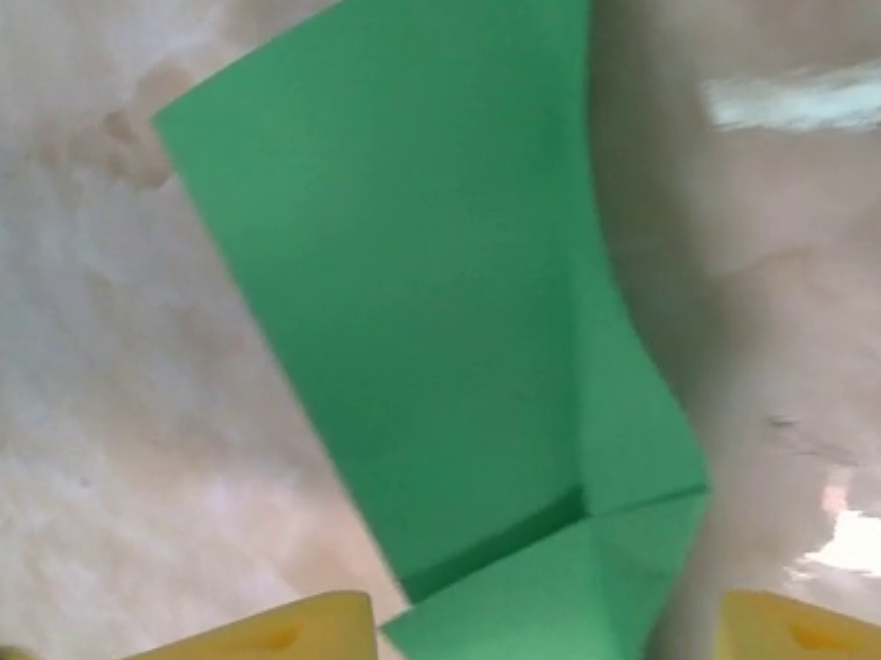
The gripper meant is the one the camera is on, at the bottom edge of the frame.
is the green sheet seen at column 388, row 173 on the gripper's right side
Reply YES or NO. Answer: NO
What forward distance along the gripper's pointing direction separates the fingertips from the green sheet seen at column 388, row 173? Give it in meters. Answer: 0.082
